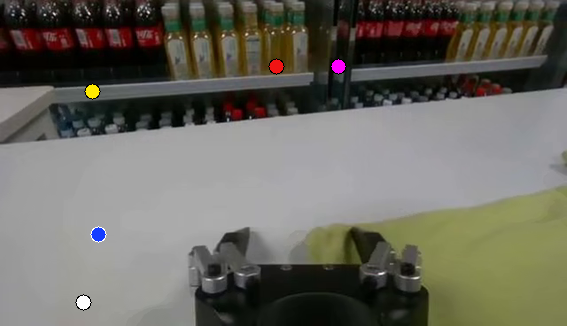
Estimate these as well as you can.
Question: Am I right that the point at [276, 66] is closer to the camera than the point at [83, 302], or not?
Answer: no

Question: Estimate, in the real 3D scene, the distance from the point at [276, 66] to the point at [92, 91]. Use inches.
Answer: 20.8 inches

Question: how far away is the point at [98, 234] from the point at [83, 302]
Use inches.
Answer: 2.5 inches

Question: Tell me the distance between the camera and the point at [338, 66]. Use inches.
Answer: 33.9 inches

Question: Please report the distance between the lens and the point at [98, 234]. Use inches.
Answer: 9.2 inches

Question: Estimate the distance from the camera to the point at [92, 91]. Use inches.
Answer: 30.9 inches

